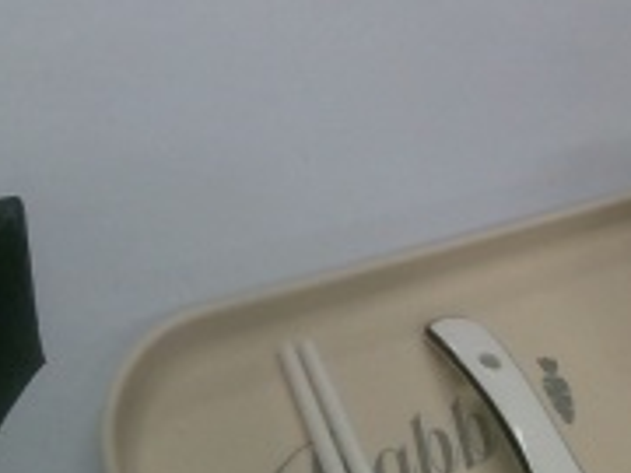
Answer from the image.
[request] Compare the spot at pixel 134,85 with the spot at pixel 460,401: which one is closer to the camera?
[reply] The spot at pixel 460,401.
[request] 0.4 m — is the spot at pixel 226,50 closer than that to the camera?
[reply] Yes.
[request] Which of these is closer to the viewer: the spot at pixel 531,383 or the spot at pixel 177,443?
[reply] The spot at pixel 177,443.
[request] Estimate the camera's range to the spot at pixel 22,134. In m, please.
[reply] Approximately 0.219 m.
